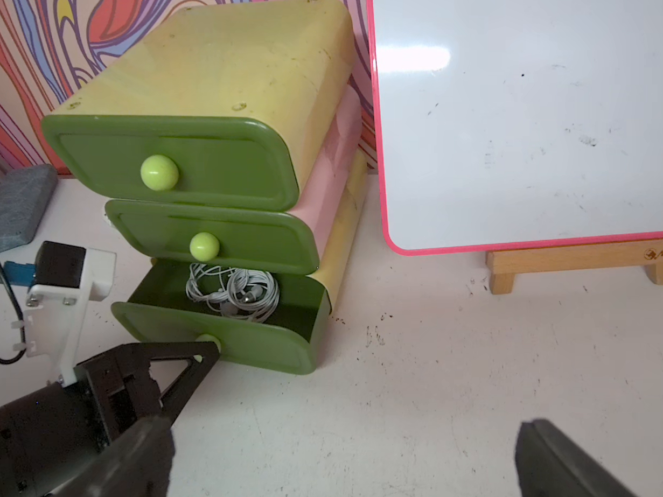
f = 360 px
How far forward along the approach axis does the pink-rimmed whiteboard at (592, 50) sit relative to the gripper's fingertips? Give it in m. 0.274
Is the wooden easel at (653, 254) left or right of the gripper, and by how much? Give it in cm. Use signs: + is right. +27.2
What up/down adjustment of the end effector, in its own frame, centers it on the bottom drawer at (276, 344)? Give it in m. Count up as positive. -0.127
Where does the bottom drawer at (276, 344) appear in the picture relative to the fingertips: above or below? Above
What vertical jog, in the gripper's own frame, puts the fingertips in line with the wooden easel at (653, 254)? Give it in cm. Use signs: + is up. -7.3
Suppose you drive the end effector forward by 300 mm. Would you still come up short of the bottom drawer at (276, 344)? Nope
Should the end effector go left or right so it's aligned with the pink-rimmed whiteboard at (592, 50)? right
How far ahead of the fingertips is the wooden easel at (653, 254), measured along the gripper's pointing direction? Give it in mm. 224
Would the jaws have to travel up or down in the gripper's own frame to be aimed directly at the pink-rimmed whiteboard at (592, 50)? up
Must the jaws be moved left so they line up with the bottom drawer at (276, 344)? Yep
